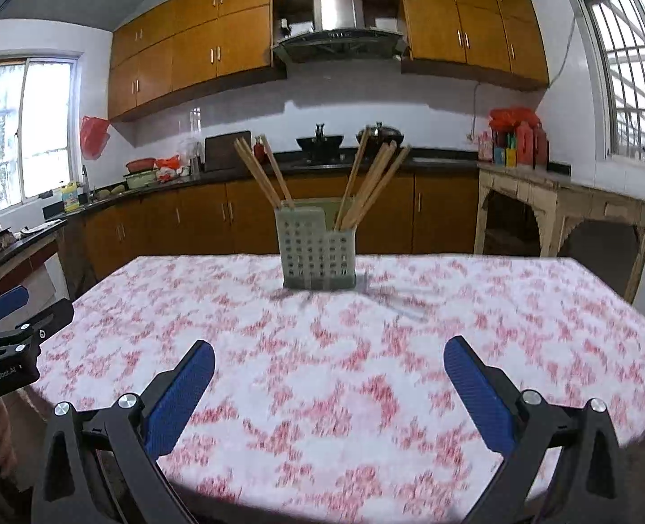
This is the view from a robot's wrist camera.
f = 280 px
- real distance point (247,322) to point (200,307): 10.7 cm.
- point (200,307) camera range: 44.1 cm.
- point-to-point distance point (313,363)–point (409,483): 18.1 cm.
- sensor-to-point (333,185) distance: 155.6 cm.
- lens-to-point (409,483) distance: 16.4 cm.
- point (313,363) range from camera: 31.3 cm.
